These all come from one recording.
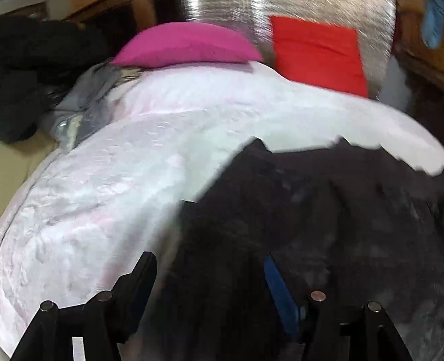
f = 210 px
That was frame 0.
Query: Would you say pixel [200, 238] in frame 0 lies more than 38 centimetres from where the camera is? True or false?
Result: false
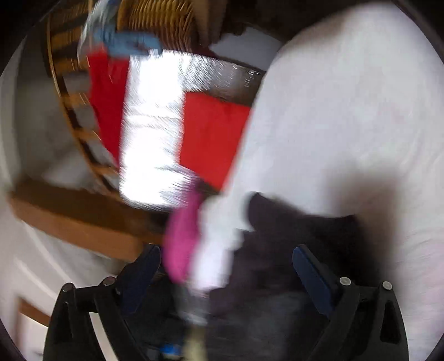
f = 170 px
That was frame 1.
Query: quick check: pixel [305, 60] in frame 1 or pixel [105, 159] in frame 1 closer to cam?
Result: pixel [305, 60] in frame 1
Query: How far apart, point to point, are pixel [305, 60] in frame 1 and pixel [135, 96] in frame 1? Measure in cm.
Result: 78
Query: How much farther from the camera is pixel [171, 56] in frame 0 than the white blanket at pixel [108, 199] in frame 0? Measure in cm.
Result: 22
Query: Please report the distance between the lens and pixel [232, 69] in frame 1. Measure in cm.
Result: 65
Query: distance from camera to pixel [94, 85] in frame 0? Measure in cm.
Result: 44
